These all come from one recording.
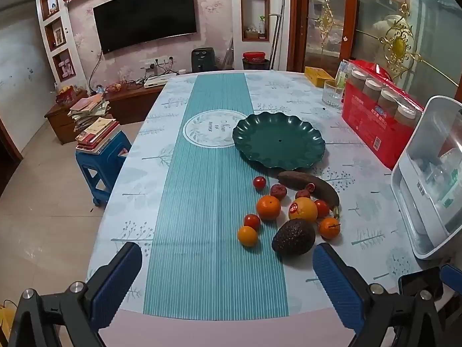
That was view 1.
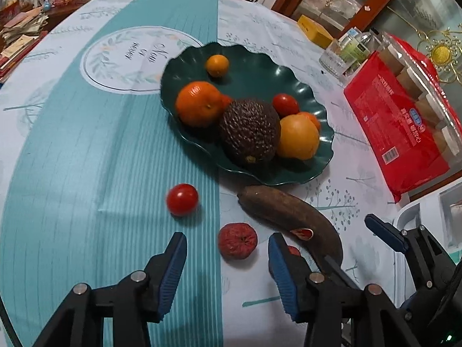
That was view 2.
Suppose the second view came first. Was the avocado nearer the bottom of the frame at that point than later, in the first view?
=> no
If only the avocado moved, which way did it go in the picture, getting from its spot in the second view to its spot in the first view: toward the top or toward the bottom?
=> toward the bottom
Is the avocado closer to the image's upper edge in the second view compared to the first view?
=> yes
